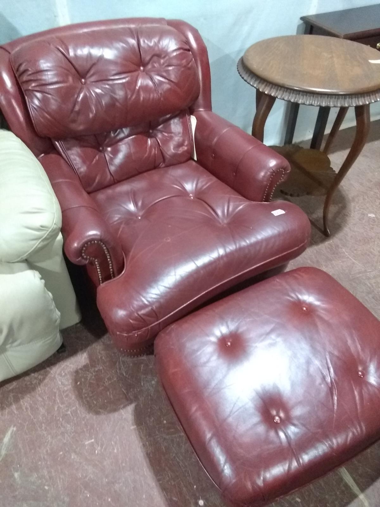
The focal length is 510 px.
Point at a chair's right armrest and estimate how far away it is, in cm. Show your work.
Location: (82, 222)
Edge pixels: (48, 154), (111, 278)
Apparent size = sqrt((111 - 48)^2 + (278 - 154)^2) = 139 px
Real size: about 41.0 cm
Distance = focal length * real size / apparent size = 510 * 41.0 / 139 = 150.4 cm
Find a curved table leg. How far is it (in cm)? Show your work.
Location: (349, 157)
Edge pixels: (324, 233), (369, 105)
Apparent size = sqrt((369 - 324)^2 + (233 - 105)^2) = 136 px
Real size: about 51.1 cm
Distance = focal length * real size / apparent size = 510 * 51.1 / 136 = 191.6 cm
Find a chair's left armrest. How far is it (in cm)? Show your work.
Location: (237, 157)
Edge pixels: (193, 114), (275, 187)
Apparent size = sqrt((275 - 193)^2 + (187 - 114)^2) = 110 px
Real size: about 38.7 cm
Distance = focal length * real size / apparent size = 510 * 38.7 / 110 = 179.4 cm
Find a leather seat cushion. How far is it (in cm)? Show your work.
Location: (187, 244)
Edge pixels: (98, 288), (290, 203)
Apparent size = sqrt((290 - 98)^2 + (288 - 203)^2) = 210 px
Real size: about 65.9 cm
Distance = focal length * real size / apparent size = 510 * 65.9 / 210 = 160.0 cm
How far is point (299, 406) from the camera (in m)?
1.281
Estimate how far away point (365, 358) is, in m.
1.362
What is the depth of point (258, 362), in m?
1.344
